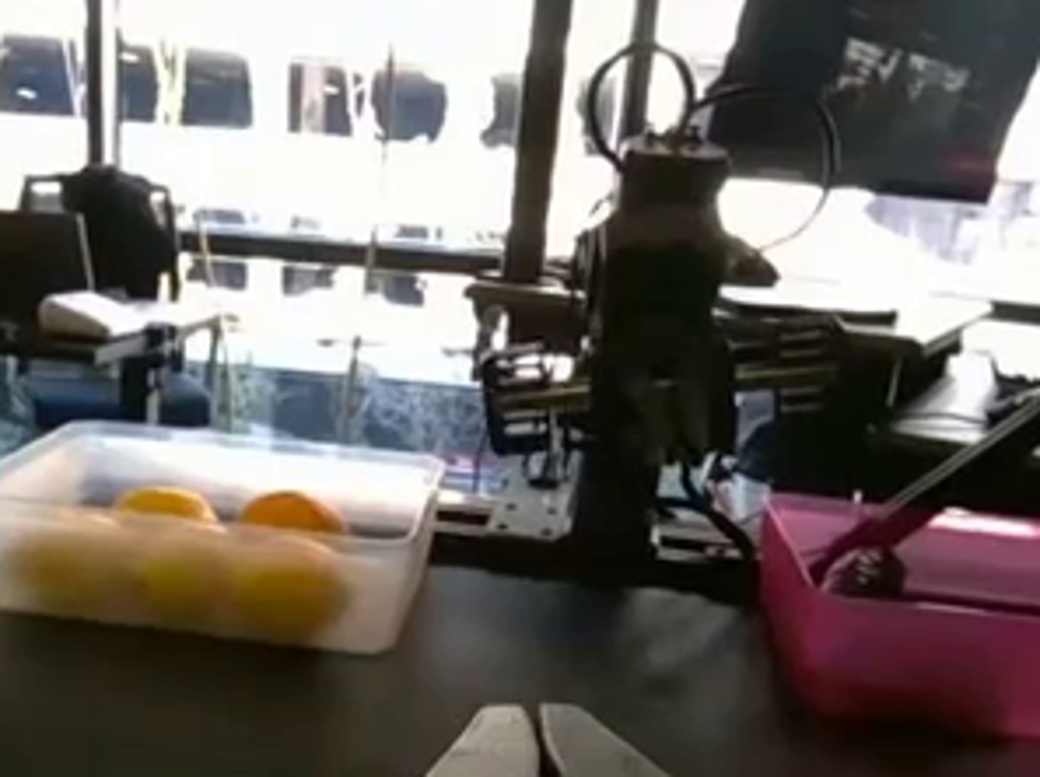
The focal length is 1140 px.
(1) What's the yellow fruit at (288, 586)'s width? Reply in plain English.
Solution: Looks like 62 millimeters.
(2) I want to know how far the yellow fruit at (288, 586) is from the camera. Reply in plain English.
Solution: Approximately 602 millimeters.
